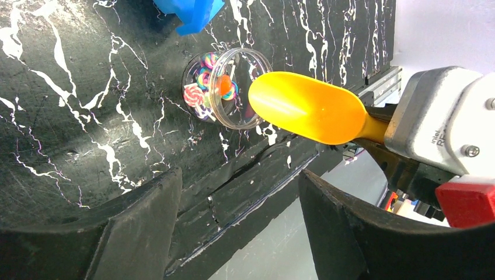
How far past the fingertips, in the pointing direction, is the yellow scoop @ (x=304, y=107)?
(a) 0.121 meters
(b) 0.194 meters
a
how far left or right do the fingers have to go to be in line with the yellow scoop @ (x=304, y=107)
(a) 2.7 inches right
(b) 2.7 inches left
a
